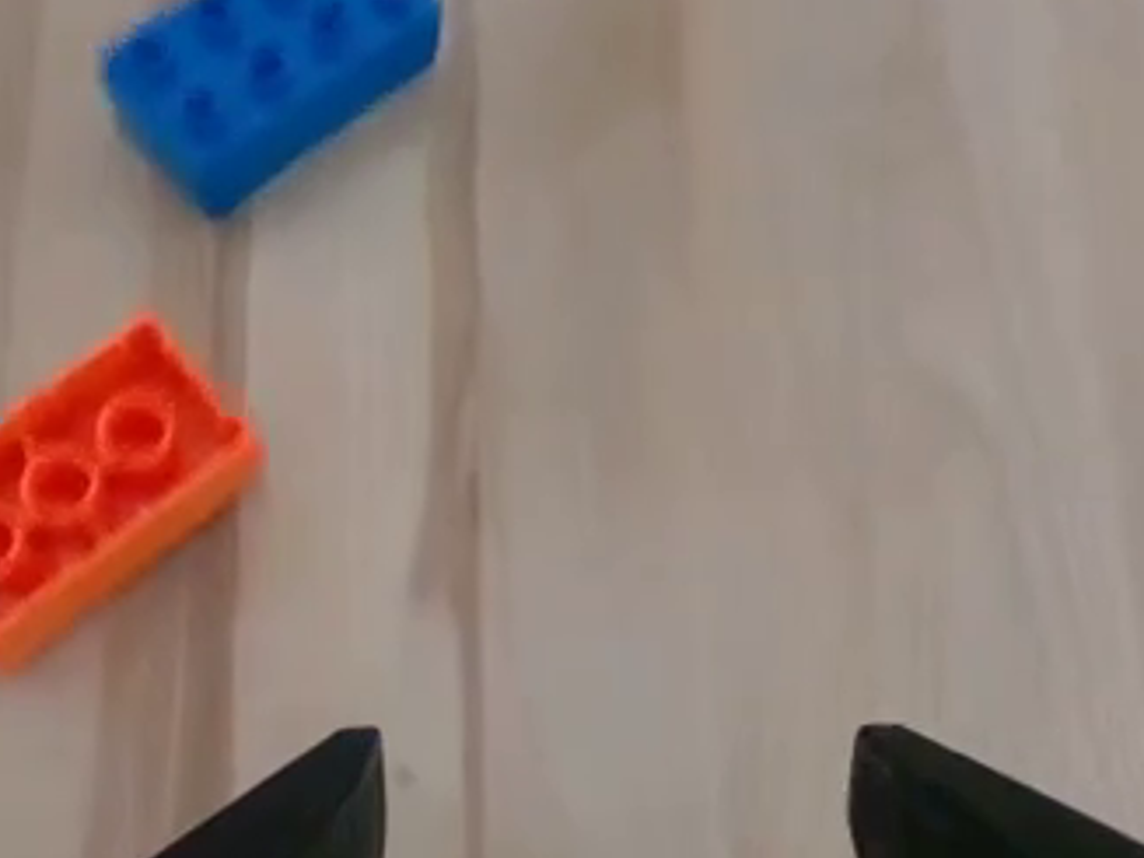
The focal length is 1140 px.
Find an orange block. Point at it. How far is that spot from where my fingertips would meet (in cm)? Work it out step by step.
Where the fingertips would meet: pixel (620, 774), depth: about 10.9 cm
Orange block: pixel (22, 530), depth: about 19.5 cm
Ahead = object depth - fingertip depth = 19.5 - 10.9 = 8.6 cm
Right of the fingertips: about -9.4 cm
Down from the fingertips: about -2.7 cm
Total distance = sqrt(ahead^2 + right^2 + down^2) = sqrt(8.6^2 + (-9.4)^2 + (-2.7)^2) = 13.0 cm
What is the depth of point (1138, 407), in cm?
24.9
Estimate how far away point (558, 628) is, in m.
0.22
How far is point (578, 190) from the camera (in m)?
0.25
